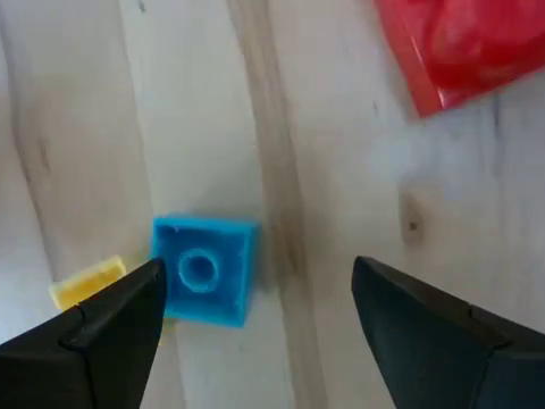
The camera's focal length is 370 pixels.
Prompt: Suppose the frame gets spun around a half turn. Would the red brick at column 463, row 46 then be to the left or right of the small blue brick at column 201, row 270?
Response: left

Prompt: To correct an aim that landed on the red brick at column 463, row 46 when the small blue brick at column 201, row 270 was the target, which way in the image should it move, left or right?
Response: left

